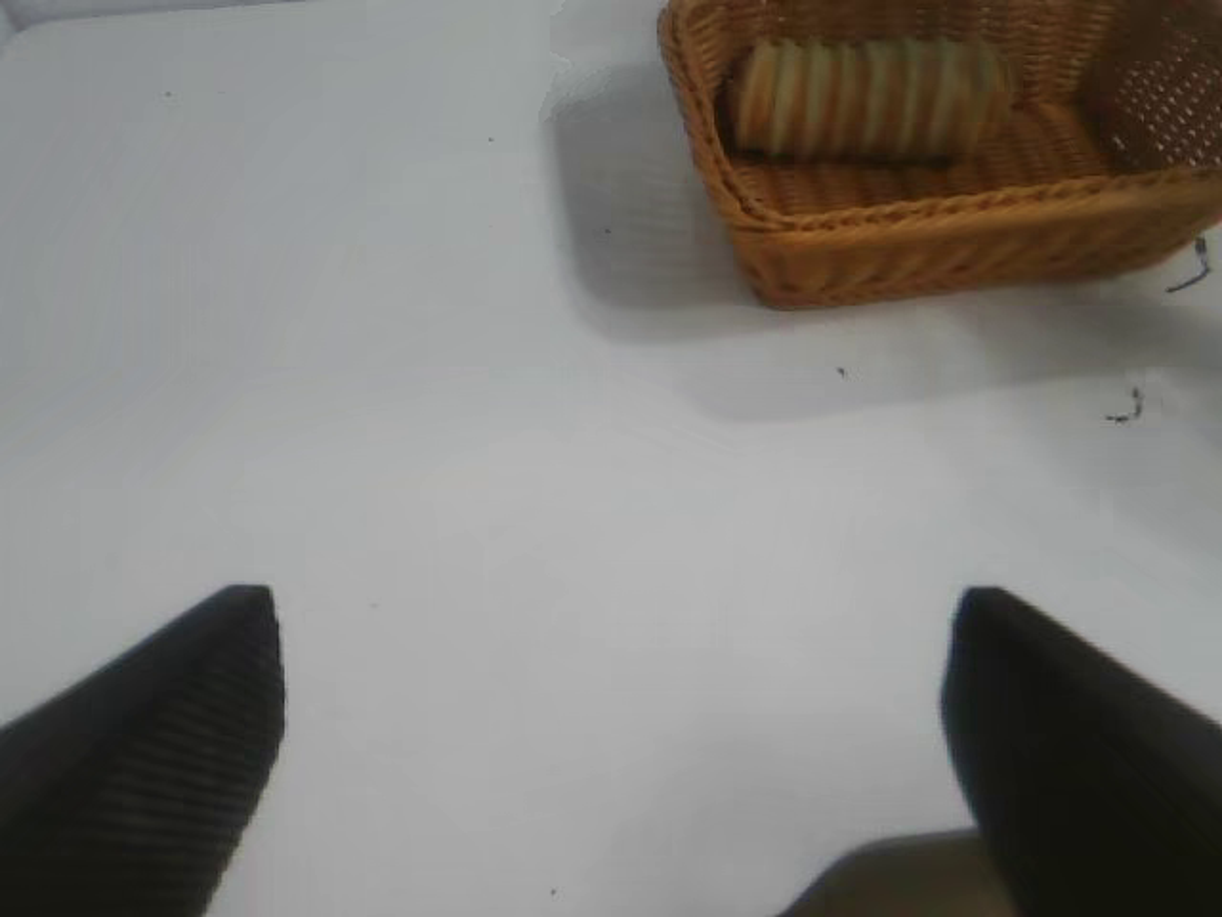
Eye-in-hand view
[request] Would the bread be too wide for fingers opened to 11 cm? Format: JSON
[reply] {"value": false}
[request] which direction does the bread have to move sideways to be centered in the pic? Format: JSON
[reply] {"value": "left"}
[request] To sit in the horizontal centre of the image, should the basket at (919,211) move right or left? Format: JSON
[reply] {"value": "left"}
